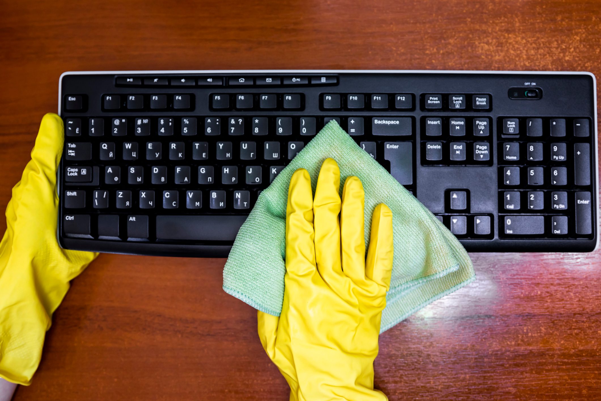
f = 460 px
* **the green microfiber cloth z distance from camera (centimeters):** 36
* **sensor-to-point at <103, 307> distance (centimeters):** 41
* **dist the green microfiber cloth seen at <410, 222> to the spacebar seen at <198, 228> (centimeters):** 17
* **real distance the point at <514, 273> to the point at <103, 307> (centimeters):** 37
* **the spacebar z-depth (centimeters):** 38
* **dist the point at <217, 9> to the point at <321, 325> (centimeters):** 29
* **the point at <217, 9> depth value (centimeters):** 41
